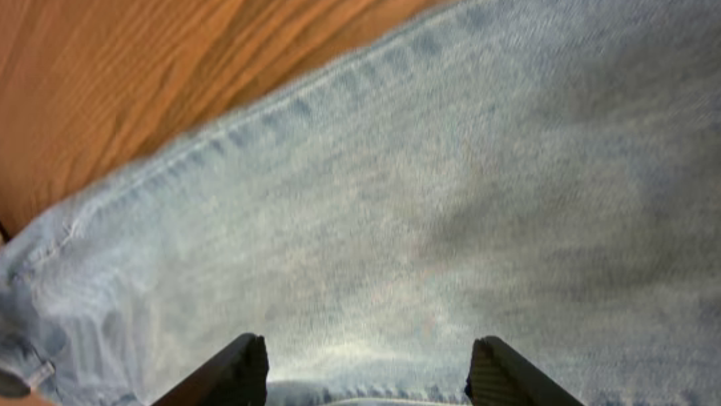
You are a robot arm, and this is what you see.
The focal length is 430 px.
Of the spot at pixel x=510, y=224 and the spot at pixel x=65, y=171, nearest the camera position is the spot at pixel x=510, y=224.
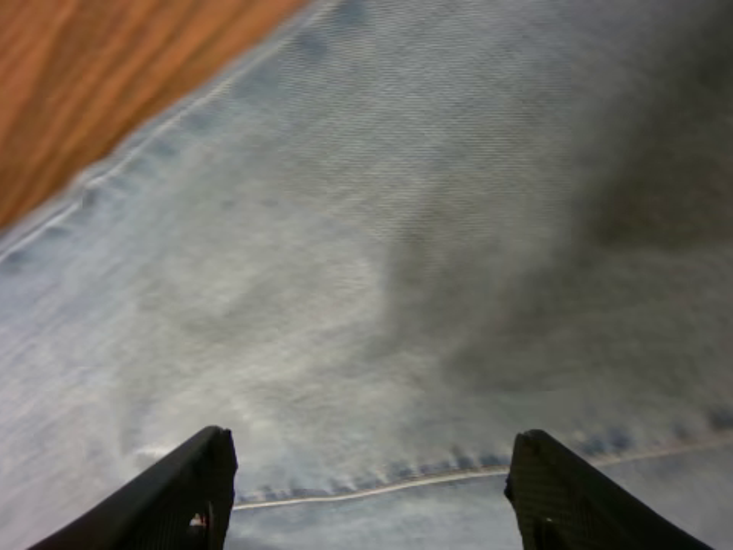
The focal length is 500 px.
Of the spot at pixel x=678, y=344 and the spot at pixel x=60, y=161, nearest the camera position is the spot at pixel x=678, y=344.
